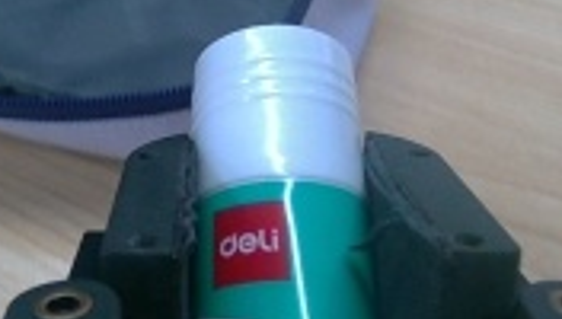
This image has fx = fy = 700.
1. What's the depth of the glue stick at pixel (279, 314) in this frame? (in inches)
about 3.3 inches
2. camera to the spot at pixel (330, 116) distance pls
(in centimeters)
about 9.8 centimeters
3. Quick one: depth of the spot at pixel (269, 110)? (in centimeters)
about 9.7 centimeters
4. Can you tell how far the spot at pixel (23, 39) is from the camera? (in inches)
about 9.4 inches
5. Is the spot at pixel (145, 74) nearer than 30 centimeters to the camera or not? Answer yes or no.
yes
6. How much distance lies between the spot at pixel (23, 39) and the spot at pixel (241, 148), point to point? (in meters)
about 0.174 meters
